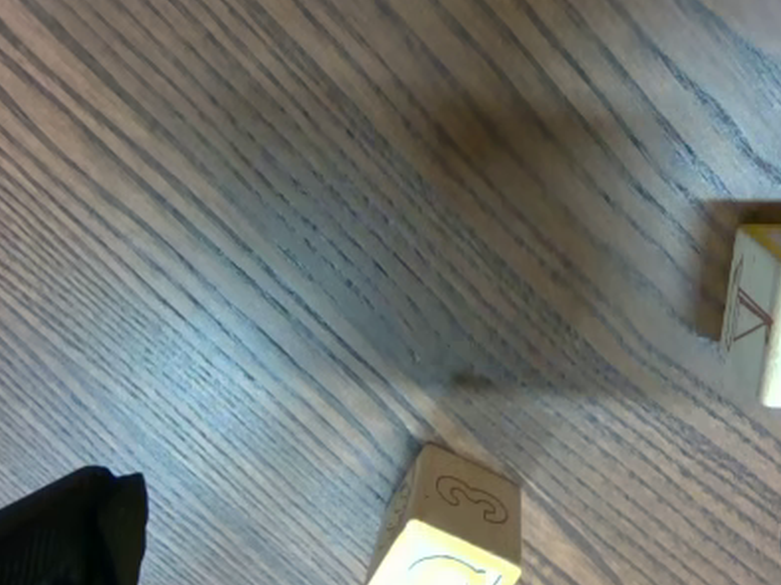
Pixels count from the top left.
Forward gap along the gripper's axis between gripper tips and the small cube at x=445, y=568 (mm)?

35

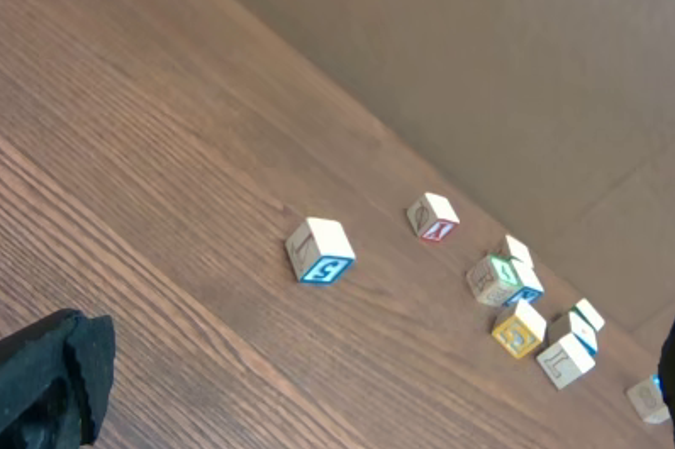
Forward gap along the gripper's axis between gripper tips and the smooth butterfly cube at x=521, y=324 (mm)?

266

